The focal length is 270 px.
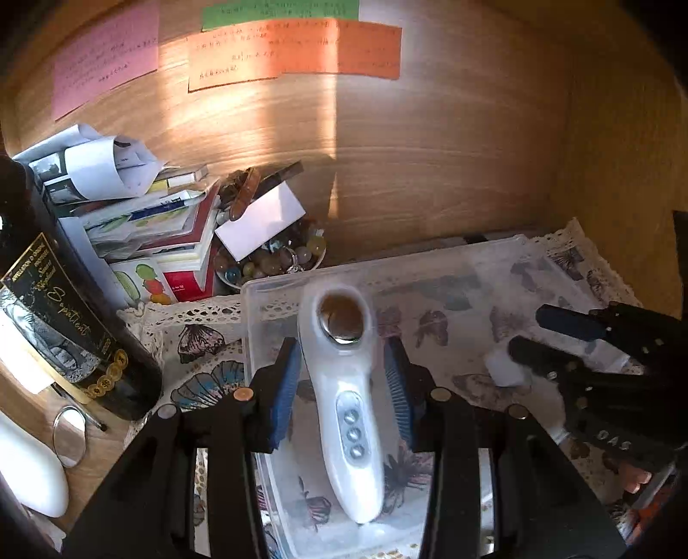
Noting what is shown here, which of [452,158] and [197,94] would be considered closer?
[197,94]

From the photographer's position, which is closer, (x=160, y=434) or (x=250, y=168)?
(x=160, y=434)

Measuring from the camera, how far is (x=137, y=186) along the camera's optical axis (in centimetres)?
15.2

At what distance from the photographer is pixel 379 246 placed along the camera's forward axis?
0.337 m

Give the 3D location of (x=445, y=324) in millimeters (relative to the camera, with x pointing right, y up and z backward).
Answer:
(92, -42, -227)

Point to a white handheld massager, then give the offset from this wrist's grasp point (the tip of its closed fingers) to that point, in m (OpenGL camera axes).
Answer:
(345, 388), offset (0.001, -0.012, 0.024)

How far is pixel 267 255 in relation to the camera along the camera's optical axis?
0.219 m

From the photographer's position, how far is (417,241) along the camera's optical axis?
348 millimetres

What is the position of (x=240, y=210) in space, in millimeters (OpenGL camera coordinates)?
(-76, 49, -178)

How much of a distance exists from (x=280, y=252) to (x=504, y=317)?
0.743 ft

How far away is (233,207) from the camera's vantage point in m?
0.176

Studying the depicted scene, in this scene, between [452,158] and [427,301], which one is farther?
[452,158]

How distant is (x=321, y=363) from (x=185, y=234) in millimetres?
130

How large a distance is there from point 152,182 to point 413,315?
0.259 m

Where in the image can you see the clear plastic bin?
(431, 266)

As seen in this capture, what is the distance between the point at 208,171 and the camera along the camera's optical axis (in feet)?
0.728

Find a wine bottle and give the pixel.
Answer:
[65,302]

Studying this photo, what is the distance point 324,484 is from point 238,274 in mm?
173

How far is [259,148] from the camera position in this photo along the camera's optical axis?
22.5cm

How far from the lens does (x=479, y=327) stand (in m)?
0.222
